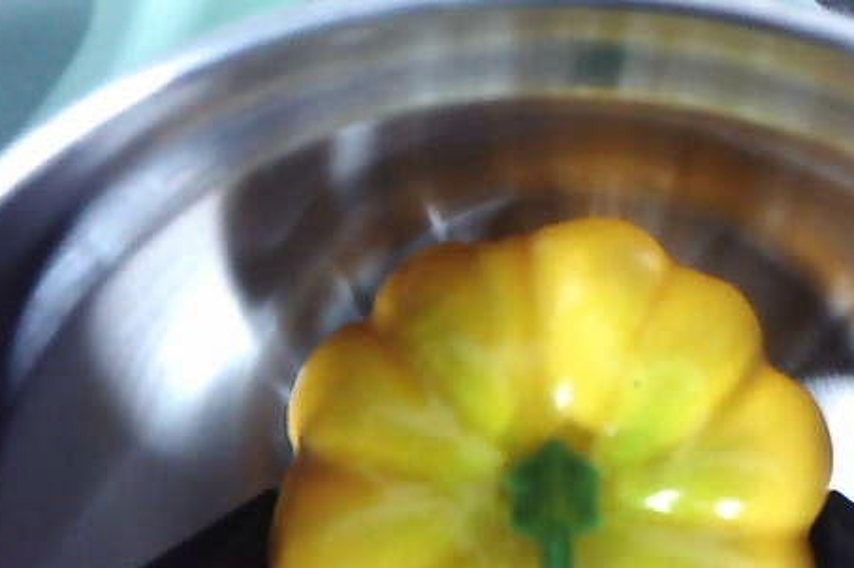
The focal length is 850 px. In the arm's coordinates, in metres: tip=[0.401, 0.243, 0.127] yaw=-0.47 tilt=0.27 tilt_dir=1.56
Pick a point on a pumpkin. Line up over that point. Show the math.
Pumpkin: pixel (557, 486)
Going straight down, the gripper lands at: (550, 516)
Gap right in the picture ≈ 0.002 m
Gap up in the picture ≈ 0.011 m
Picture right, in the arm's axes = (cos(yaw), sin(yaw)) = (cos(-0.47), sin(-0.47)) = (0.892, -0.453)
Picture up, in the arm's axes = (-sin(yaw), cos(yaw)) = (0.453, 0.892)
Move = gap right × picture right + gap up × picture up = 0.002 × (0.892, -0.453) + 0.011 × (0.453, 0.892) = (0.007, 0.009) m
Goal = tip + move = (0.401, 0.243) + (0.007, 0.009) = (0.408, 0.252) m
Length of the move = √(0.007² + 0.009²) = 0.011 m
Lined up already (within 0.02 m)? 0.011 < 0.02, so yes
